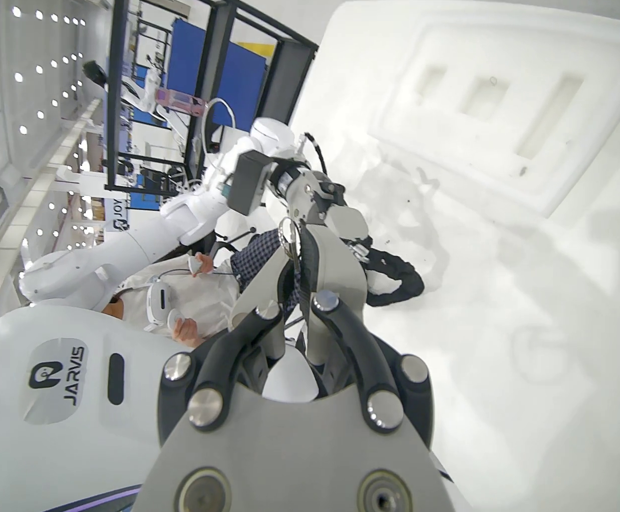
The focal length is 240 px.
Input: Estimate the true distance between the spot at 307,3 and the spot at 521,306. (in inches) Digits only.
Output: 93.5
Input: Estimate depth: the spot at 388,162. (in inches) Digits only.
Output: 17.7
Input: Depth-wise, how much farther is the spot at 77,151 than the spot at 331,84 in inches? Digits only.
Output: 152.2
